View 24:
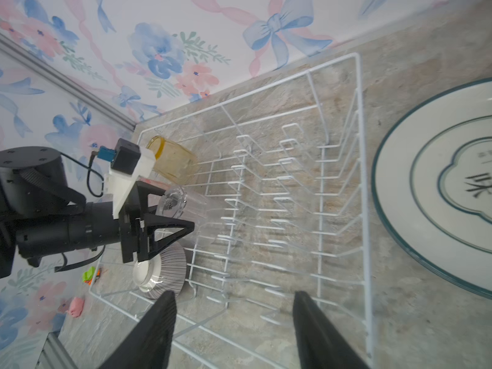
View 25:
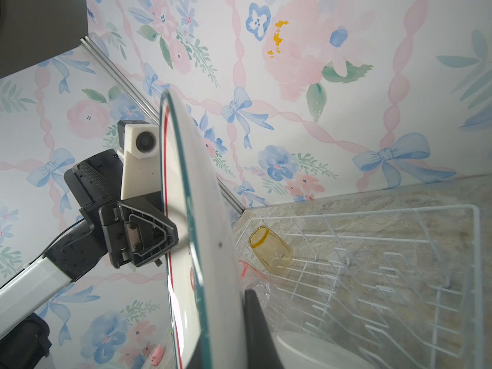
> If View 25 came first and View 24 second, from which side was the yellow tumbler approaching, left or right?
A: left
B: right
B
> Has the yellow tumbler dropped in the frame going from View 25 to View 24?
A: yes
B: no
B
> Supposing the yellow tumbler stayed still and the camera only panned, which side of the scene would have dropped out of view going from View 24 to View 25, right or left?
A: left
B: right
B
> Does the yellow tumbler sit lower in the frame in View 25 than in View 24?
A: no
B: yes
B
